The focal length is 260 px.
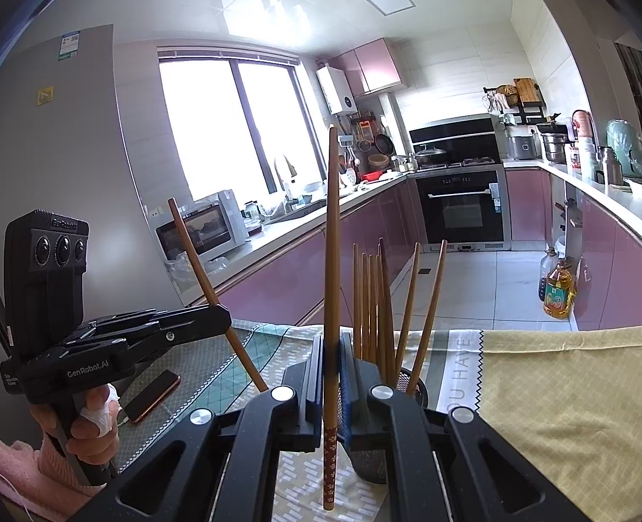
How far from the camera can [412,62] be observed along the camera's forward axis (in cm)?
204.0

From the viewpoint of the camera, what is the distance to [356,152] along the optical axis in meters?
2.47

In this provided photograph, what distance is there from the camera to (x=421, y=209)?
2245 mm

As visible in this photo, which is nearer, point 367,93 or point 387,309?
point 387,309

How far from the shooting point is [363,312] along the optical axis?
230 mm

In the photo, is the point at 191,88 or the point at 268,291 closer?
the point at 268,291

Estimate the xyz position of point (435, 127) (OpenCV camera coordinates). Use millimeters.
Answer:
(1113, -1348, 2179)

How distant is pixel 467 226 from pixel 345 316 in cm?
149.8

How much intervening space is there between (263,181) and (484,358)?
1.84m

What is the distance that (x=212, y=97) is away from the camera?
1.45 metres

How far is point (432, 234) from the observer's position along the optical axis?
2.29 meters

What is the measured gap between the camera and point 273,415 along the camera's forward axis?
0.07 m

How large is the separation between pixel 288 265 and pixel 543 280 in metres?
1.50

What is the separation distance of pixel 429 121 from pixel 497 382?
2.73 metres

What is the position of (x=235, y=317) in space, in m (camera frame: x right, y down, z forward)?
(-0.292, 0.191, 0.847)

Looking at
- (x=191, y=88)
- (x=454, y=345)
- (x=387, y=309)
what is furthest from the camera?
(x=191, y=88)

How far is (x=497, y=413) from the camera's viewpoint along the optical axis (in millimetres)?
201
